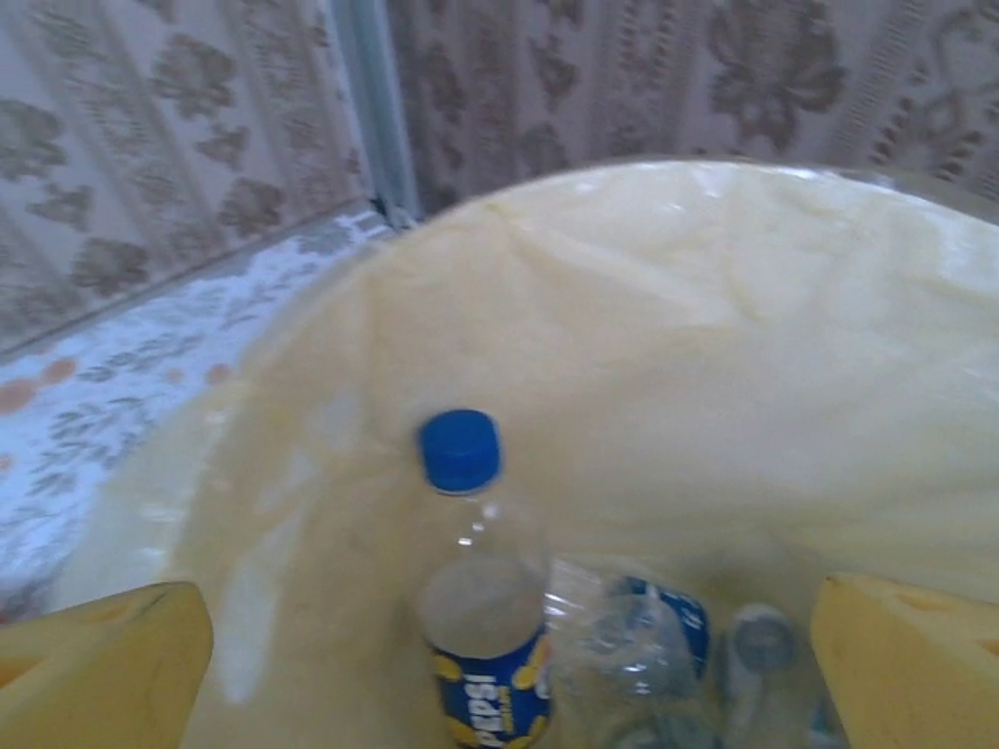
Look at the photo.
Input: After a horizontal flip of the picture, which one should I tell a viewer is the rightmost, the pale yellow bin liner or the blue cap seen at 459,440?
Output: The blue cap.
Input: If this photo were flipped horizontally, which side of the blue cap seen at 459,440 would the pale yellow bin liner appear on, left or right?
Output: Left.
